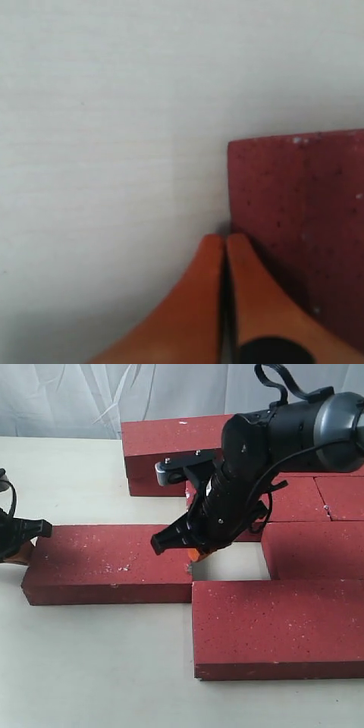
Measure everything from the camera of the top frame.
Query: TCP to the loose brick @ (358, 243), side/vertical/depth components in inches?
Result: Right 1.3 inches, up 0.9 inches, back 0.9 inches.
